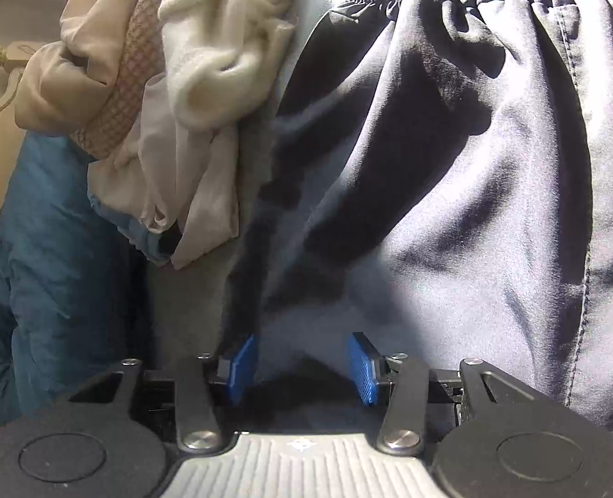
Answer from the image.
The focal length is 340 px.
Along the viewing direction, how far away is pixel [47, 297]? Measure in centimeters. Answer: approx. 46.4 centimeters
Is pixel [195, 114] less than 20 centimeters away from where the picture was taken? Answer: no
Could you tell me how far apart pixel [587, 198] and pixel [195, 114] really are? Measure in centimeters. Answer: approx. 28.4 centimeters
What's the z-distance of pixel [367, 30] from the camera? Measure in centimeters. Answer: approx. 17.0 centimeters
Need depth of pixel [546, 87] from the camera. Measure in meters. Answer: approx. 0.089 meters
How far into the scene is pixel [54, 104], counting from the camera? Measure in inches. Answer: approx. 12.5 inches
